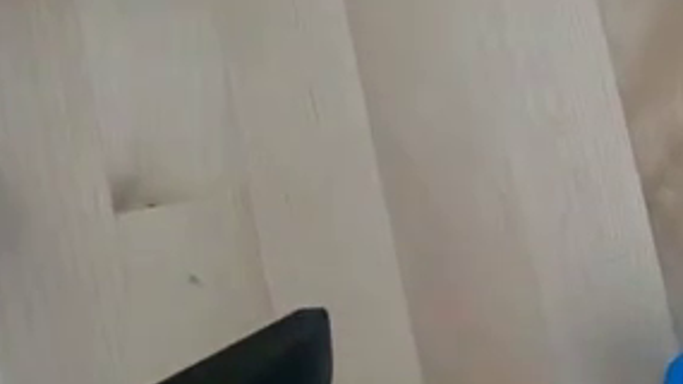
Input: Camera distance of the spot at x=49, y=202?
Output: About 301 mm
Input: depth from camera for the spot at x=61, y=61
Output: About 306 mm
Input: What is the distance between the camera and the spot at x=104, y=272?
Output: About 295 mm
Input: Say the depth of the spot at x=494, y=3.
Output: About 288 mm
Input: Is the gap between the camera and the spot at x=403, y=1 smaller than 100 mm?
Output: No
